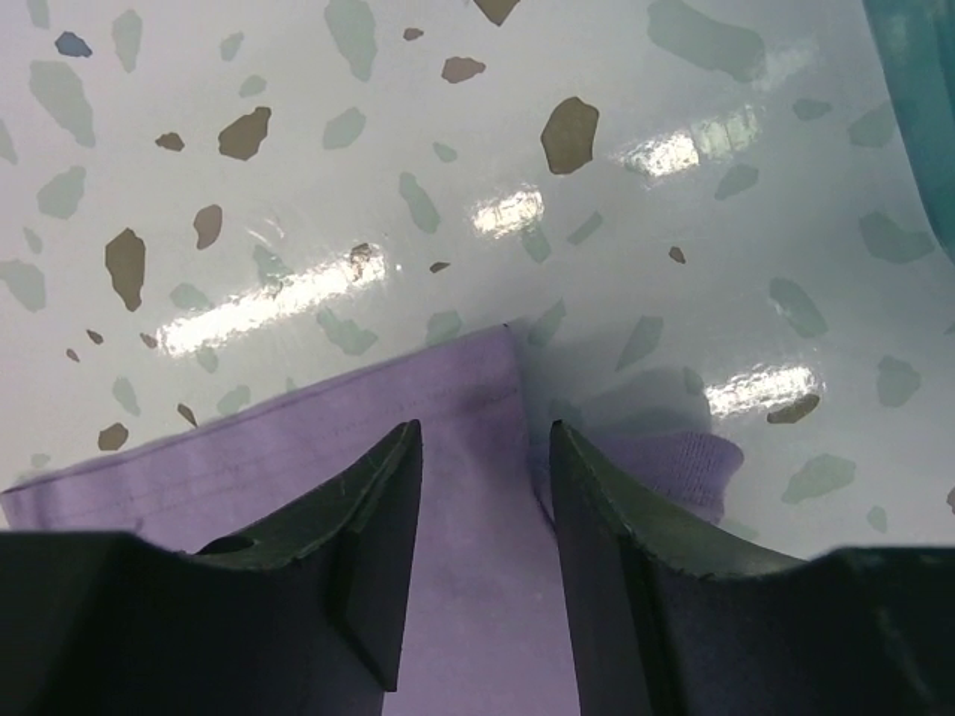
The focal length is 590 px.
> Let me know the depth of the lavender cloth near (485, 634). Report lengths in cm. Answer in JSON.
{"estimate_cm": 18.5}
